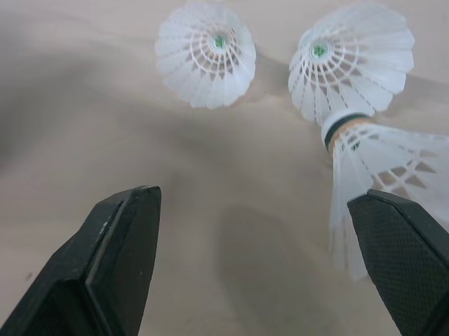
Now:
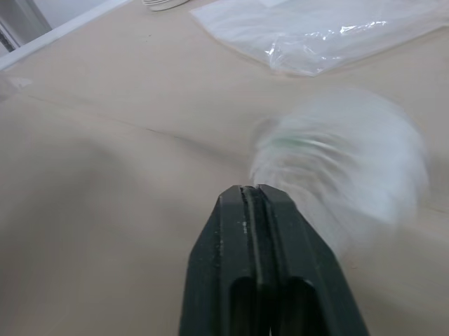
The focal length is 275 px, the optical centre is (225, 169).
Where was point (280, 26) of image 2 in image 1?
out of view
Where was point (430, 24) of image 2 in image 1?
out of view
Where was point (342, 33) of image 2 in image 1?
out of view
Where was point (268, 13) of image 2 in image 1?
out of view
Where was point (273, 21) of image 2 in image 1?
out of view
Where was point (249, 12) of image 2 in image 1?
out of view
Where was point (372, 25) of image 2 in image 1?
out of view
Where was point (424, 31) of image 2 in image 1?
out of view
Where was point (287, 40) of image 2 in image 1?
out of view
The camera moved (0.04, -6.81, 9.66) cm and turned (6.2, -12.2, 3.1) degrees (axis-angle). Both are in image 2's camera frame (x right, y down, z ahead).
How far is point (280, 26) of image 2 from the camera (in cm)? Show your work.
Match in image 1: out of view, so can't triangulate
Estimated depth ≈ 27.8 cm
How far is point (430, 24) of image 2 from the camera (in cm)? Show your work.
Match in image 1: out of view, so can't triangulate
Estimated depth ≈ 20.4 cm
